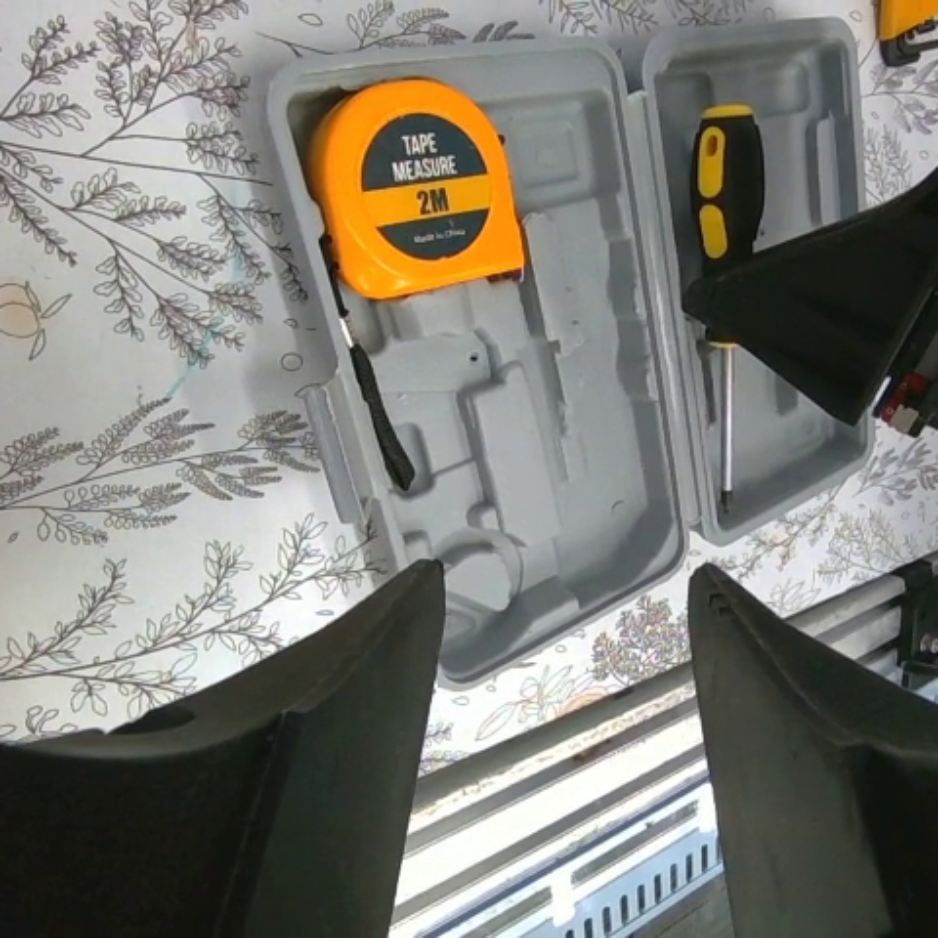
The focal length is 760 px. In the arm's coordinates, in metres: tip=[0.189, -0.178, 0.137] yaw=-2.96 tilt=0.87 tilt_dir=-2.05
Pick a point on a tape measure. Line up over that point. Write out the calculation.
Tape measure: pixel (409, 180)
Spot straight below the gripper: (365, 475)
Error right in the image ~ 0.016 m
Error up in the image ~ 0.086 m
Image right, in the arm's axes = (cos(yaw), sin(yaw)) = (cos(-2.96), sin(-2.96)) = (-0.984, -0.181)
Image up, in the arm's axes = (-sin(yaw), cos(yaw)) = (0.181, -0.984)
Move = error right * image right + error up * image up = 0.016 * (-0.984, -0.181) + 0.086 * (0.181, -0.984) = (0.000, -0.088) m
Goal = tip + move = (0.189, -0.178) + (0.000, -0.088) = (0.189, -0.266) m
Length of the move = sqrt(0.000**2 + (-0.088)**2) = 0.088 m
Lined up already (within 0.02 m)? 0.088 >= 0.02, so no
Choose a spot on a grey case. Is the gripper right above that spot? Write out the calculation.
Grey case: pixel (552, 395)
Spot straight below the gripper: (365, 475)
Error right in the image ~ 0.075 m
Error up in the image ~ 0.019 m
Image right, in the arm's axes = (cos(yaw), sin(yaw)) = (cos(-2.96), sin(-2.96)) = (-0.984, -0.181)
Image up, in the arm's axes = (-sin(yaw), cos(yaw)) = (0.181, -0.984)
Move = error right * image right + error up * image up = 0.075 * (-0.984, -0.181) + 0.019 * (0.181, -0.984) = (-0.070, -0.032) m
Goal = tip + move = (0.189, -0.178) + (-0.070, -0.032) = (0.119, -0.210) m
Length of the move = sqrt((-0.070)**2 + (-0.032)**2) = 0.077 m
Lined up (within 0.02 m)? 0.077 >= 0.02, so no
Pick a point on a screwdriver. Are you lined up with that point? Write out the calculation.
Screwdriver: pixel (725, 194)
Spot straight below the gripper: (365, 475)
Error right in the image ~ 0.132 m
Error up in the image ~ 0.091 m
Image right, in the arm's axes = (cos(yaw), sin(yaw)) = (cos(-2.96), sin(-2.96)) = (-0.984, -0.181)
Image up, in the arm's axes = (-sin(yaw), cos(yaw)) = (0.181, -0.984)
Move = error right * image right + error up * image up = 0.132 * (-0.984, -0.181) + 0.091 * (0.181, -0.984) = (-0.113, -0.113) m
Goal = tip + move = (0.189, -0.178) + (-0.113, -0.113) = (0.076, -0.291) m
Length of the move = sqrt((-0.113)**2 + (-0.113)**2) = 0.160 m
Lined up (within 0.02 m)? 0.160 >= 0.02, so no
